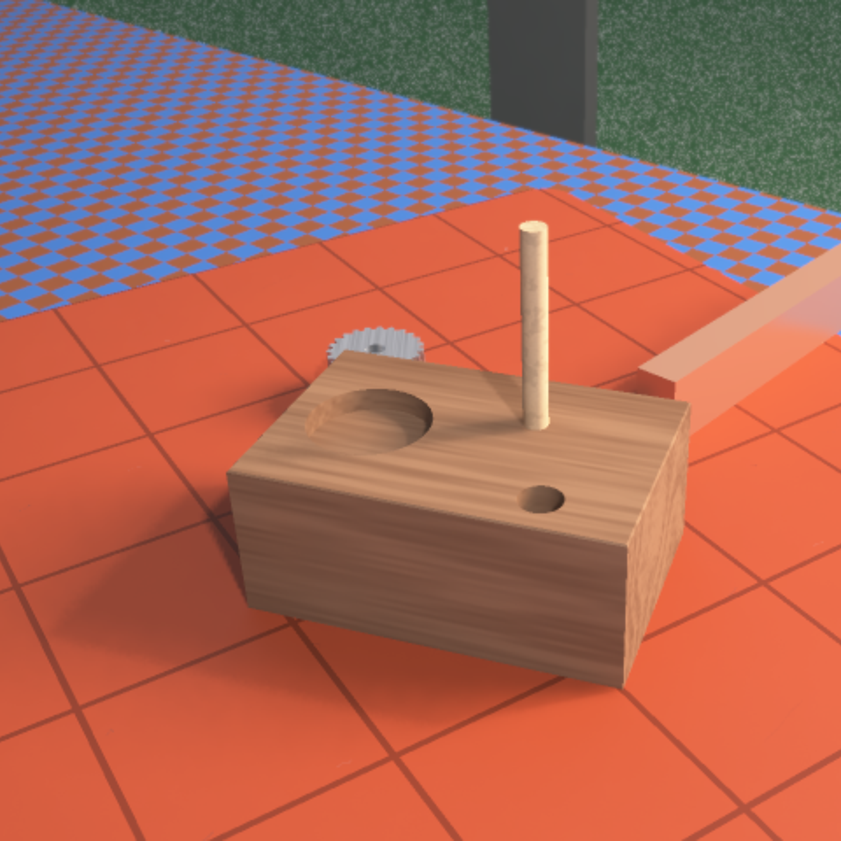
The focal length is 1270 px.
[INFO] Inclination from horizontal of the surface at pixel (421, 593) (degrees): 90
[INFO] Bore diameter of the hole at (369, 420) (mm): 35
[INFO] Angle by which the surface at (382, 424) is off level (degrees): 0
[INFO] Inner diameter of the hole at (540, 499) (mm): 12
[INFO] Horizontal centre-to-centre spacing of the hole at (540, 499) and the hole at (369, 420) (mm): 60
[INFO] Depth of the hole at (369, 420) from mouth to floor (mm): 7
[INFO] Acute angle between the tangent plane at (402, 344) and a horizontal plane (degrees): 0
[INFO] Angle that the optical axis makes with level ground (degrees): 31
